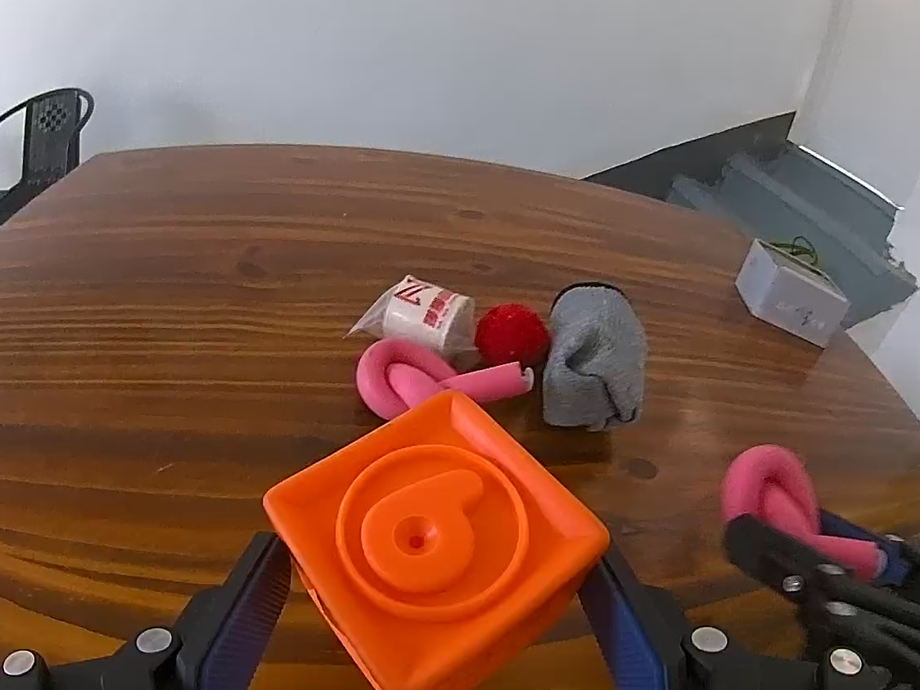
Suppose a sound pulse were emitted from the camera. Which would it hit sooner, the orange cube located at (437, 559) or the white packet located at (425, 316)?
the orange cube
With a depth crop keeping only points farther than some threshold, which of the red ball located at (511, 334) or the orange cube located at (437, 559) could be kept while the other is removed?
the red ball
